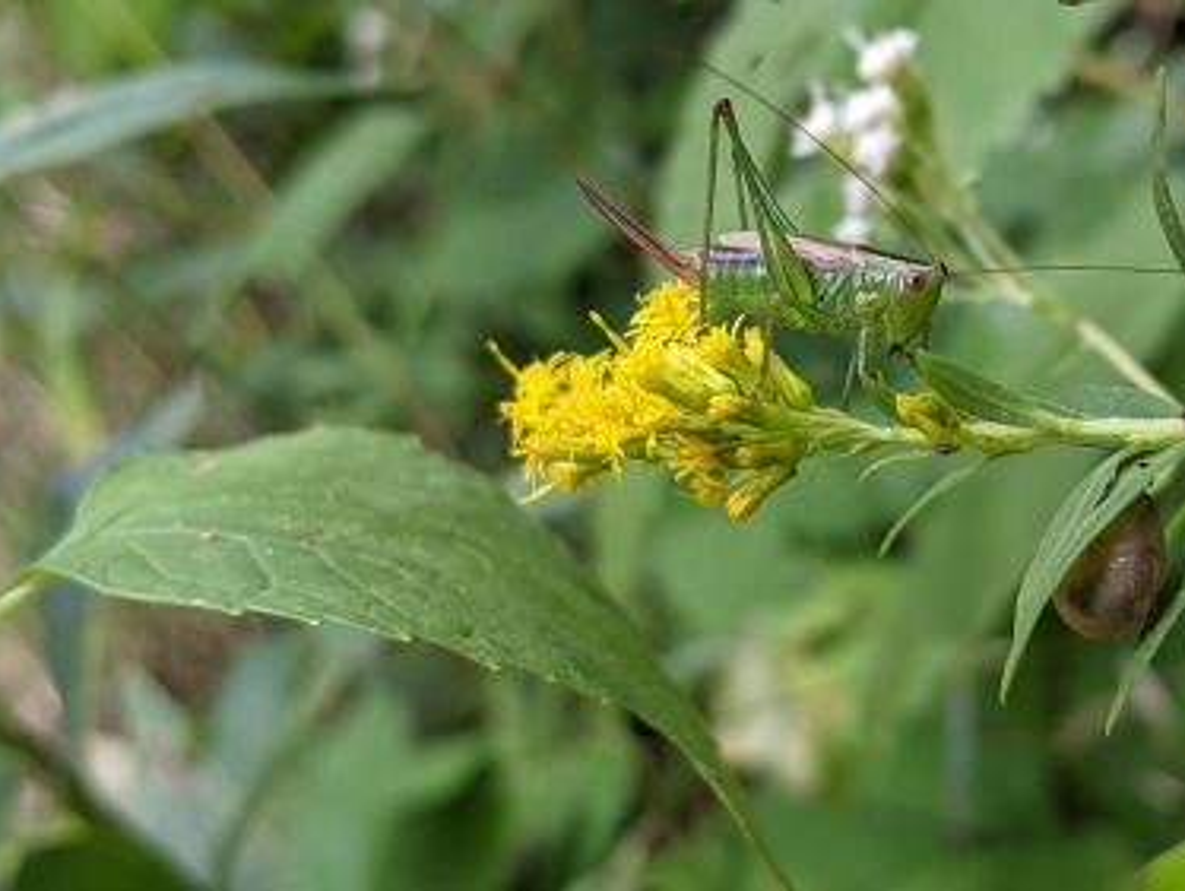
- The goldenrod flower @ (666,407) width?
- Around 1.1 centimeters.
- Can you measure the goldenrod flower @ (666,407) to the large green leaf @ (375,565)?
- Around 2.1 centimeters.
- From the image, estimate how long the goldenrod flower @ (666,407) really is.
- Around 2.0 centimeters.
